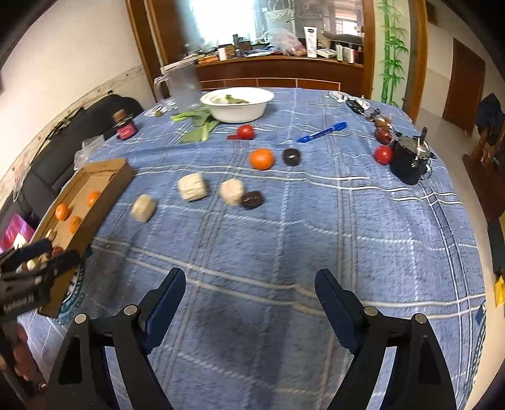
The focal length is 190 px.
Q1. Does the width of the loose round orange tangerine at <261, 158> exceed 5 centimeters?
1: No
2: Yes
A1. 1: No

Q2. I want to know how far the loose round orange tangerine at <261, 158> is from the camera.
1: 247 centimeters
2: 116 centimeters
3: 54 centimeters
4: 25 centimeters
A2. 4: 25 centimeters

